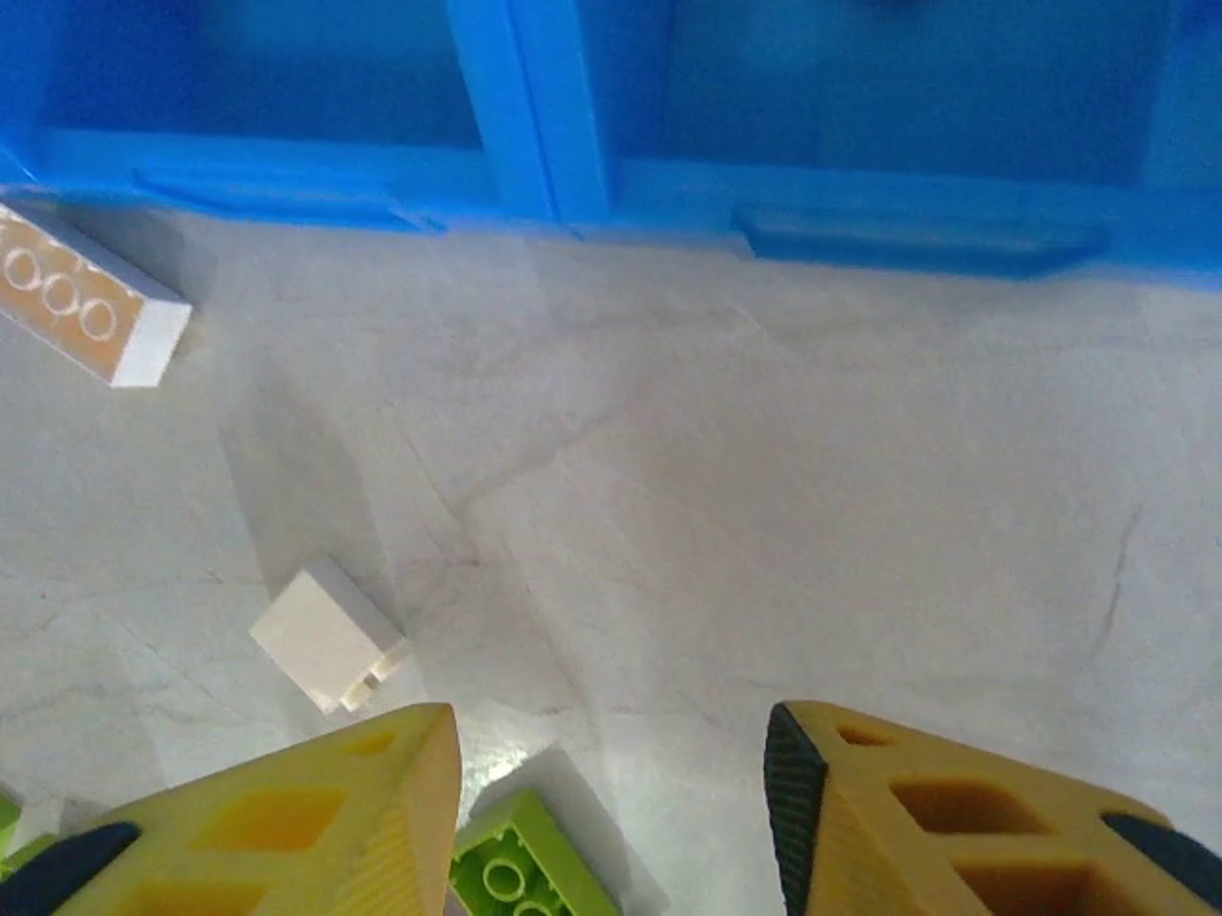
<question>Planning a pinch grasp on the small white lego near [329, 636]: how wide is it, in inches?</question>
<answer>~1.8 in</answer>
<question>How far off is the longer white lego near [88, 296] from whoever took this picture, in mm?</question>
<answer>~235 mm</answer>
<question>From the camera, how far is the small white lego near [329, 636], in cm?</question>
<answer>~23.8 cm</answer>
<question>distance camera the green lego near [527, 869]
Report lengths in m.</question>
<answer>~0.229 m</answer>
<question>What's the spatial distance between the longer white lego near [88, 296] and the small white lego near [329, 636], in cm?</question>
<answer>~13.2 cm</answer>
